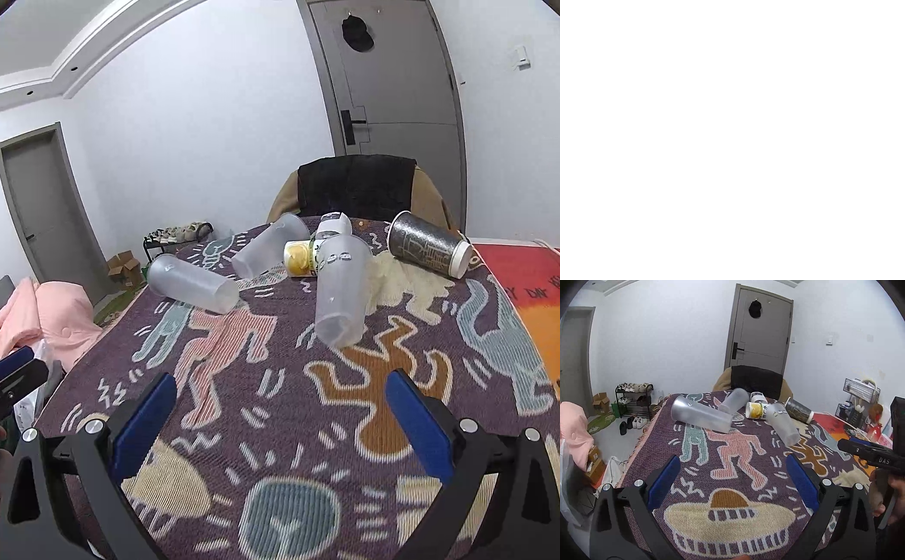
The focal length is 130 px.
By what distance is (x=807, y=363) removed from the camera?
1270 mm

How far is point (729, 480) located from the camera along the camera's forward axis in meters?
0.254

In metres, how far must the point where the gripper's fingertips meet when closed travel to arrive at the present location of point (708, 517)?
0.141

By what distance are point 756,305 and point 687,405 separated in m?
1.790

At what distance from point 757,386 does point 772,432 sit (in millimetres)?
377

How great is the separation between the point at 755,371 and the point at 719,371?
1.090 metres

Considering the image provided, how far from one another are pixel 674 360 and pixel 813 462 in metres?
1.856

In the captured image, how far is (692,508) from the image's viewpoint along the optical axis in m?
0.181

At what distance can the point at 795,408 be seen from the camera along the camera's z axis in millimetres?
530

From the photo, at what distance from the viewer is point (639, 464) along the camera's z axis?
221 millimetres

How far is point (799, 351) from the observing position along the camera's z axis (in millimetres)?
1402

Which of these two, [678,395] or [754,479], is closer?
[754,479]

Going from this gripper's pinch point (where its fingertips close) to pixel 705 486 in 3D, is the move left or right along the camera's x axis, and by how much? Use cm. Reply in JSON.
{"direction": "left", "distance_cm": 5.2}

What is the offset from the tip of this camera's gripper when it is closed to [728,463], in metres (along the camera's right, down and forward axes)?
(-0.009, 0.069, 0.165)

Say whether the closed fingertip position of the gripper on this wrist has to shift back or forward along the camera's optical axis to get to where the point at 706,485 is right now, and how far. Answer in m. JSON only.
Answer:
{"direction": "forward", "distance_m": 0.101}

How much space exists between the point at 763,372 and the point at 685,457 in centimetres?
66.7

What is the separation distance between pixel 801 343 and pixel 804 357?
9.10 inches

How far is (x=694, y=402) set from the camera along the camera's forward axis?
40.2 cm

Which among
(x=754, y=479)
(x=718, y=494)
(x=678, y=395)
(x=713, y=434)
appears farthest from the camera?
(x=678, y=395)

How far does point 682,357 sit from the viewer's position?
1.562 m

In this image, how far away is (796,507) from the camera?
0.197m

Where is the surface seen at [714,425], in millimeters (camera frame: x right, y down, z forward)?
(-53, 20, 393)

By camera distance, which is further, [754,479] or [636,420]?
[636,420]

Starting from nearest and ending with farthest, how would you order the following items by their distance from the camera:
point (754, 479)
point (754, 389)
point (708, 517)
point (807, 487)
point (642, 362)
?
point (807, 487), point (708, 517), point (754, 479), point (754, 389), point (642, 362)

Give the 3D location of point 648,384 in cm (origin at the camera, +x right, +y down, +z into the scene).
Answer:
(-117.4, -47.4, 154.5)

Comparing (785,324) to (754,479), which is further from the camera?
(785,324)

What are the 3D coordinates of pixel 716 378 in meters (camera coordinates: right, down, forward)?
(-0.222, -0.547, 1.776)
